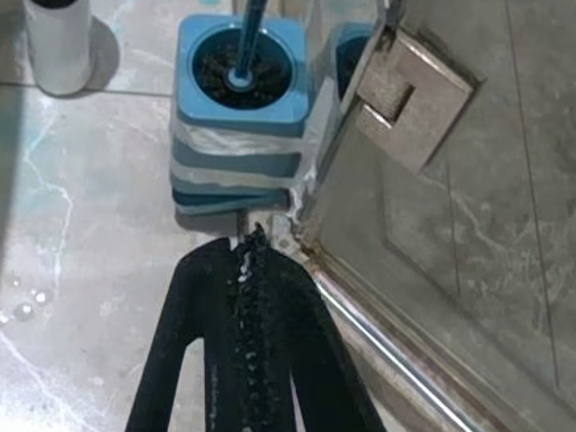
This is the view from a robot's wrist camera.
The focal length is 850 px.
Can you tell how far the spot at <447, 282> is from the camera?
The spot at <447, 282> sits about 63.6 cm away.
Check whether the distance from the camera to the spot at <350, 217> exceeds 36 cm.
yes
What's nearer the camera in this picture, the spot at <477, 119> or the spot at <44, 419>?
It looks like the spot at <477, 119> is nearer.
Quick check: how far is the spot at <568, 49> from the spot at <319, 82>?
My estimate is 20.9 cm.
